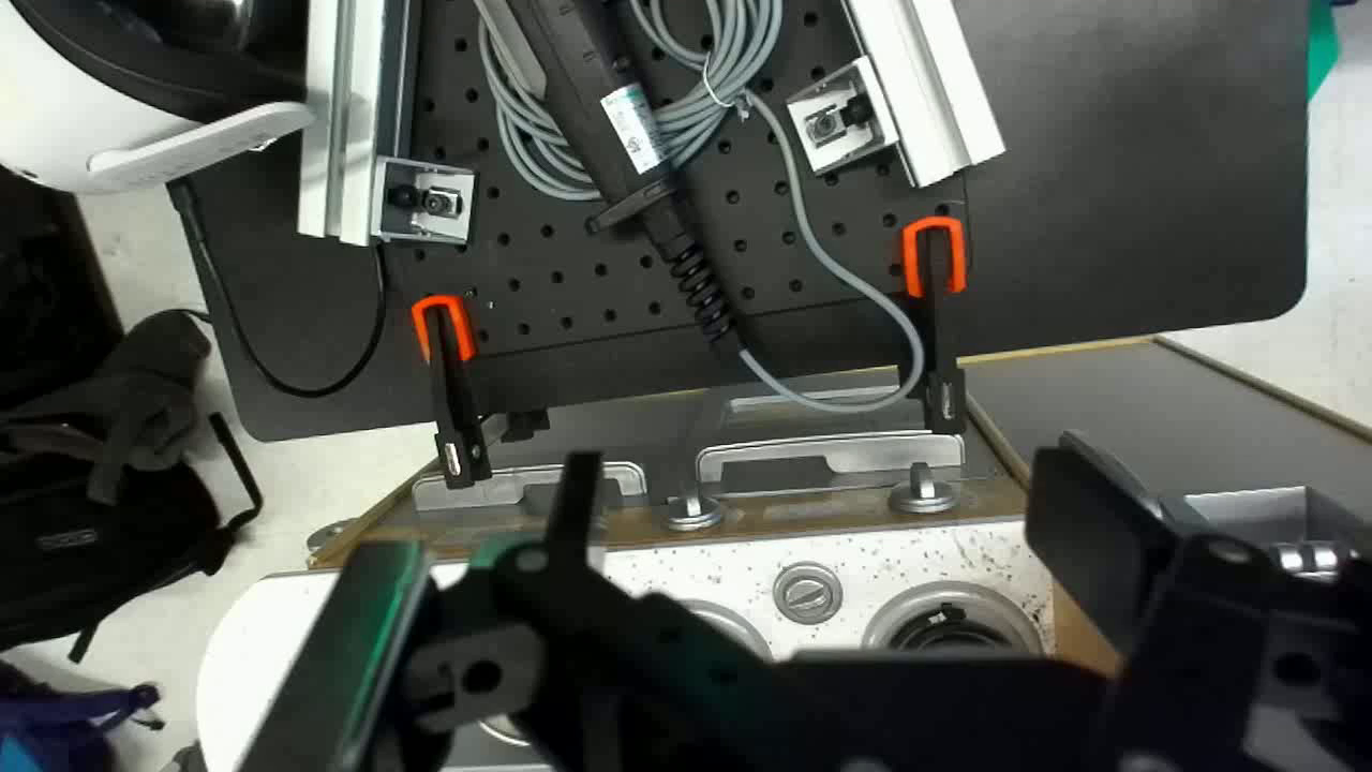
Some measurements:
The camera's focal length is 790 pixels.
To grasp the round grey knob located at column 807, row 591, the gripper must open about 5.2 centimetres.
